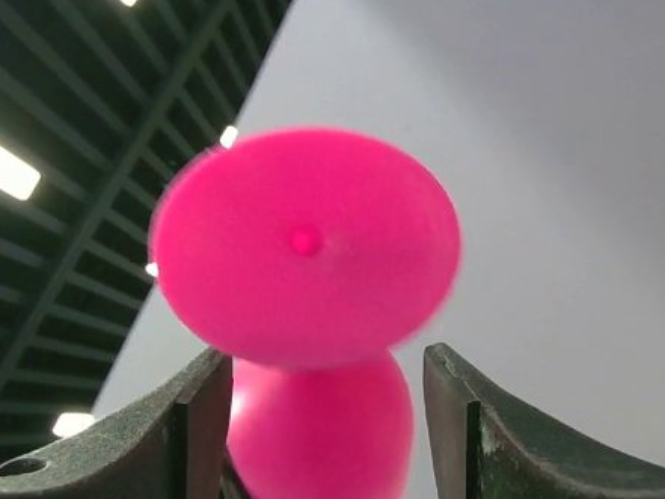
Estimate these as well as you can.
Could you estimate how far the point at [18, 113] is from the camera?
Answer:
1.90 m
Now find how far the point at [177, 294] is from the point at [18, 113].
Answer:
2.05 m
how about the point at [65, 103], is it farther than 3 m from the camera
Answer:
no
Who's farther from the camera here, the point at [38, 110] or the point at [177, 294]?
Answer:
the point at [38, 110]
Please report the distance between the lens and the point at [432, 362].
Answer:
0.13 m
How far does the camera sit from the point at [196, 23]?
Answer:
2.48 m
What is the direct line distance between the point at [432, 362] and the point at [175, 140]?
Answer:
2.77 m
